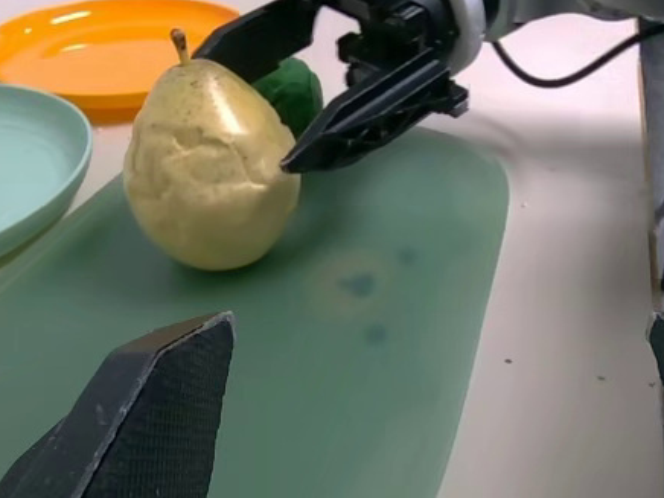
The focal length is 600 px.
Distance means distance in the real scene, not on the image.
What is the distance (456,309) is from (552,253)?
2.63 inches

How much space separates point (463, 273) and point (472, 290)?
1.2cm

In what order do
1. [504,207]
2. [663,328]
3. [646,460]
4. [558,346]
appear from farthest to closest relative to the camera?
[504,207] → [558,346] → [646,460] → [663,328]

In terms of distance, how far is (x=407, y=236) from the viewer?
29.1cm

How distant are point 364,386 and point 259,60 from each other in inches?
6.61

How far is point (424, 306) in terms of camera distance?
0.253m

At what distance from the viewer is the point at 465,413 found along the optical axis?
210mm

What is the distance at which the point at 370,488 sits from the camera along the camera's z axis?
18.6 centimetres

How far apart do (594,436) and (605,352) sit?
4.3 cm

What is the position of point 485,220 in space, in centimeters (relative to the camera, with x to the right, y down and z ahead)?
(7.8, -1.5, 30.2)

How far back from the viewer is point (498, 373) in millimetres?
225

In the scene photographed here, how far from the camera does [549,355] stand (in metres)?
0.232

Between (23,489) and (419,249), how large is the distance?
0.237 metres

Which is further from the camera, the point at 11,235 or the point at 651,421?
the point at 11,235

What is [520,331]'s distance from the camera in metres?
0.243

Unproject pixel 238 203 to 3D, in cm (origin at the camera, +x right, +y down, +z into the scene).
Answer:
(-3.5, -1.7, 23.4)

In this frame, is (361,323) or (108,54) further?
(108,54)

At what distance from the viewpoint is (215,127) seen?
226 mm

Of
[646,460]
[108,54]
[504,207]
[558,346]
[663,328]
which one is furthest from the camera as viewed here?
[108,54]

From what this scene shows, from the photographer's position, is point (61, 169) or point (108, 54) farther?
point (108, 54)

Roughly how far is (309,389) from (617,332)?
0.131 m

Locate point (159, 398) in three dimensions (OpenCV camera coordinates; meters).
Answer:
(-0.021, 0.018, 0.074)

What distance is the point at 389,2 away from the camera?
0.253m
